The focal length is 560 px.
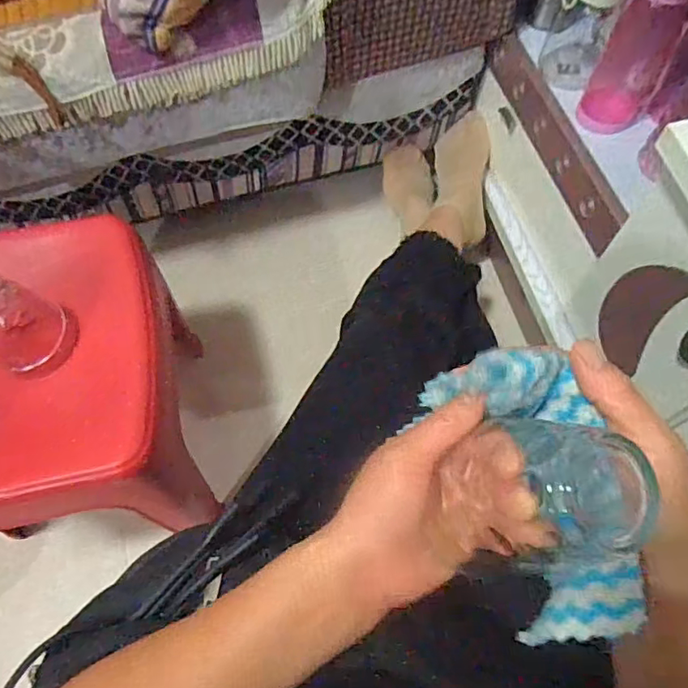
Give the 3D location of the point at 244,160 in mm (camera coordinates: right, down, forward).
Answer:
(-161, -287, 904)

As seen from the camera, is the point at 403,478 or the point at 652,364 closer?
the point at 403,478

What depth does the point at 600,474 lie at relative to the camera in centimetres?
26.2

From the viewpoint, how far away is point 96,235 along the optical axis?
0.577m

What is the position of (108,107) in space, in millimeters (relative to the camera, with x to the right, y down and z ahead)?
(-277, -274, 659)

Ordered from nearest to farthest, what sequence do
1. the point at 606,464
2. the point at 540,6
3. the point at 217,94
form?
the point at 606,464
the point at 217,94
the point at 540,6

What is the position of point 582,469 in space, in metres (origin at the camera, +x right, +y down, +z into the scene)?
(0.110, 0.060, 0.265)

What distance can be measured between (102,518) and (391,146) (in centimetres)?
74.4

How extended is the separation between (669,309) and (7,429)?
0.737 meters

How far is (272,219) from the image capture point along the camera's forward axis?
0.982 m

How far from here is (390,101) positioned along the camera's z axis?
894mm

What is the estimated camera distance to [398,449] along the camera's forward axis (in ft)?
0.915

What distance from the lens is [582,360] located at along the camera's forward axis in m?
0.274

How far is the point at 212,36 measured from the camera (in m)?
0.656

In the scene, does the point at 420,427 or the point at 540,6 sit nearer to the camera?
the point at 420,427

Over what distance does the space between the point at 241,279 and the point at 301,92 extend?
1.027ft

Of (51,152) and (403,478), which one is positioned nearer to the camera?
(403,478)

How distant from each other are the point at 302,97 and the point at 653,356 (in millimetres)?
545

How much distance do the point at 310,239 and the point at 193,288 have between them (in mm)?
219

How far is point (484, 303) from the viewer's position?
3.304 ft

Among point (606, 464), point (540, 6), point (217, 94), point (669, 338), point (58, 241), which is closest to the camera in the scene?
point (606, 464)

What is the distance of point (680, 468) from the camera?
0.265 meters

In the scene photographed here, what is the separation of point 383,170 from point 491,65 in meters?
0.210
